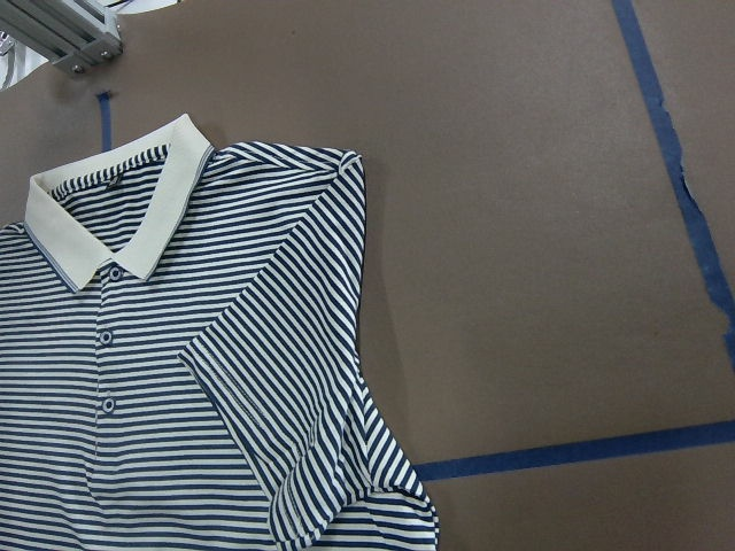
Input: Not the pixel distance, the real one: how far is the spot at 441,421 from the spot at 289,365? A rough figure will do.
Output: 4 inches.
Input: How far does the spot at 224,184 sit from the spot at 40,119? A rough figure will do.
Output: 9 inches.
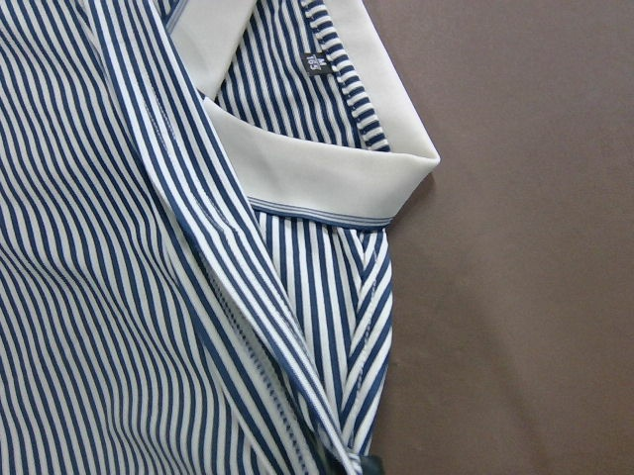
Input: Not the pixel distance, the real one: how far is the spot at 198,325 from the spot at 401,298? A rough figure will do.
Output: 4 inches.
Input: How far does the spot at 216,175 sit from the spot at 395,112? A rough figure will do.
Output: 4 inches.
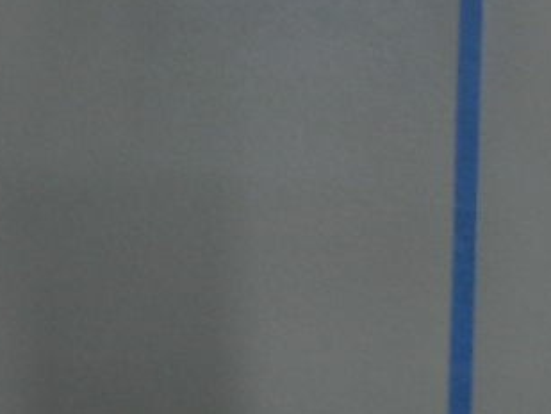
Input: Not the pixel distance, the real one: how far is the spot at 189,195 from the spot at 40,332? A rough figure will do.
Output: 3 inches.
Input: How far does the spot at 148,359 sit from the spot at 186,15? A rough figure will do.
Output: 6 inches.
